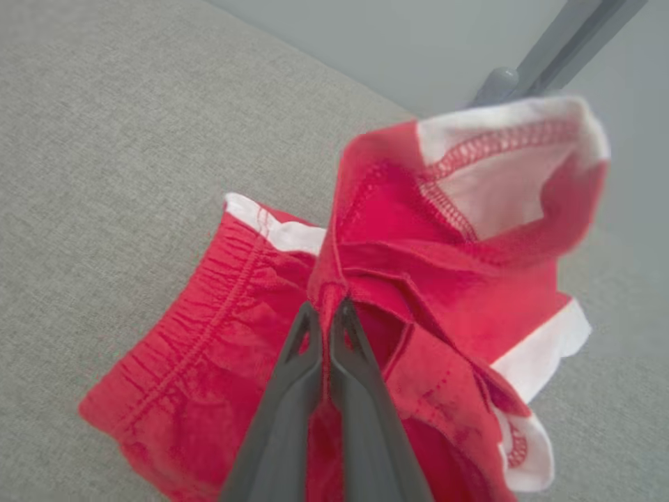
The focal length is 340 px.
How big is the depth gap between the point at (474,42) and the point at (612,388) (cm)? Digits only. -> 29.5
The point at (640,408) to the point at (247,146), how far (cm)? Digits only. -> 27.5
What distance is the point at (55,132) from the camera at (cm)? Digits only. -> 18.6
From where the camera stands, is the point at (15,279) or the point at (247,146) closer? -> point at (15,279)
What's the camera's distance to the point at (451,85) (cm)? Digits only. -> 55.0
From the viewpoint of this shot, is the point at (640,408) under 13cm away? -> No.
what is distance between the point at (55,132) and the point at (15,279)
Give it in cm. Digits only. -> 8.5
